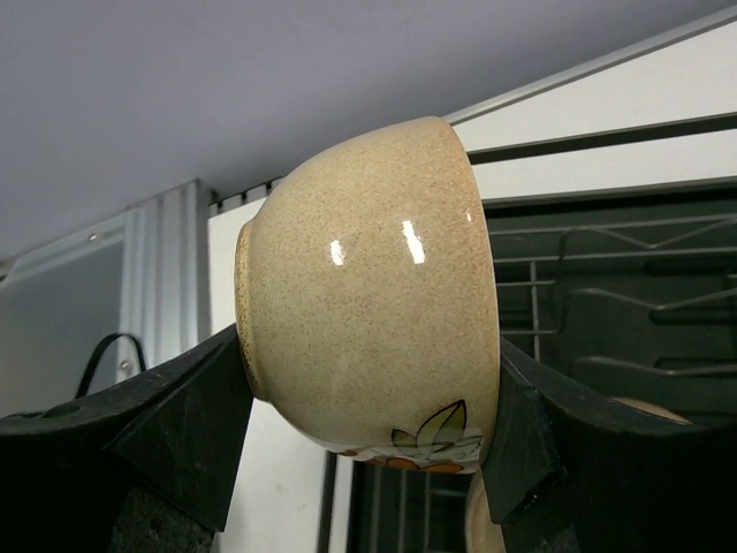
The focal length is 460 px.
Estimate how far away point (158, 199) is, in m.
0.486
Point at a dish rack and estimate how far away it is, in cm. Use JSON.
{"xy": [617, 288], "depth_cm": 28.0}
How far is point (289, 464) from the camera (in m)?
0.340
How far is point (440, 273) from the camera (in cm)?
9.9
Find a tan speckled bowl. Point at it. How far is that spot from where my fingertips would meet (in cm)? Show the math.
Where the fingertips would meet: at (361, 331), depth ~ 14.9 cm
Tan speckled bowl: at (366, 298), depth ~ 10.1 cm
Forward = object depth - fingertip depth = 10.1 - 14.9 = -4.8 cm
Right of the fingertips ~ 0.3 cm
Down from the fingertips ~ -1.3 cm
Total distance = sqrt(forward**2 + right**2 + down**2) = sqrt((-4.8)**2 + 0.3**2 + (-1.3)**2) = 5.0 cm
